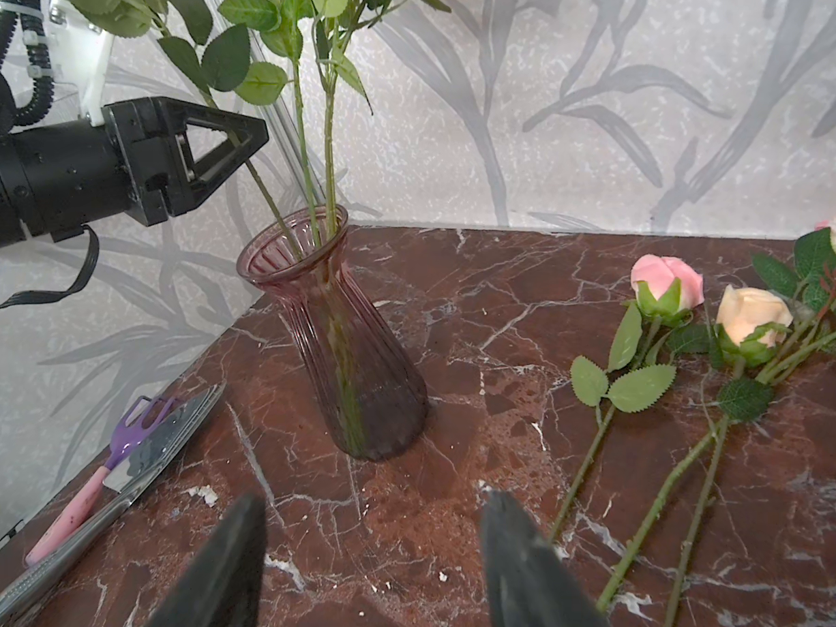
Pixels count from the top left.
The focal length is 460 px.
- end effector tip to the thin green stem seen at (611, 411) distance (meters): 0.36
- tool tip to the brown vase seen at (369, 389) along axis (meters): 0.25
